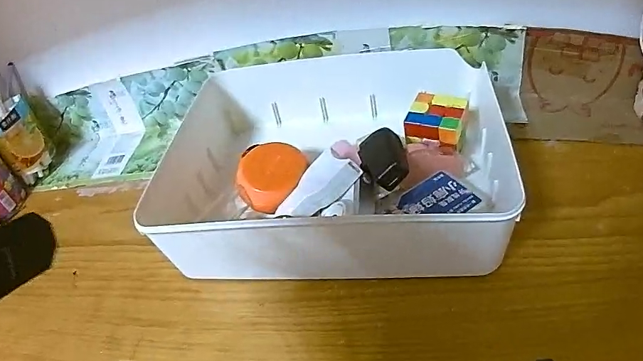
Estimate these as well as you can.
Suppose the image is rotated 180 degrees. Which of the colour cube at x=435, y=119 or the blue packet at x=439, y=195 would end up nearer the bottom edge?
The colour cube
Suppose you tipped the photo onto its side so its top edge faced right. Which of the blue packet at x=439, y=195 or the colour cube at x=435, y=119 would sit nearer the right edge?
The colour cube
